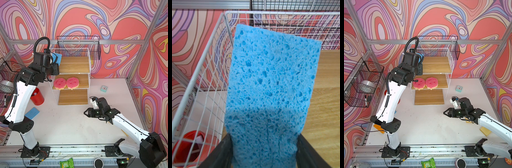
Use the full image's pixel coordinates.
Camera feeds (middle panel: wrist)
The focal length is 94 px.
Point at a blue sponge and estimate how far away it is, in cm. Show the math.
Position in the image: (270, 81)
Edges: (227, 94), (308, 108)
Span in pixels = sqrt((308 - 227)**2 + (108 - 94)**2) = 82 px
Actual span ~ 6.4 cm
Depth = focal length * actual span / span in pixels = 94 * 6.4 / 82 = 7.3 cm
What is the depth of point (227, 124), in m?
0.074
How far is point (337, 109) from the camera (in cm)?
13.6
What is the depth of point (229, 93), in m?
0.073
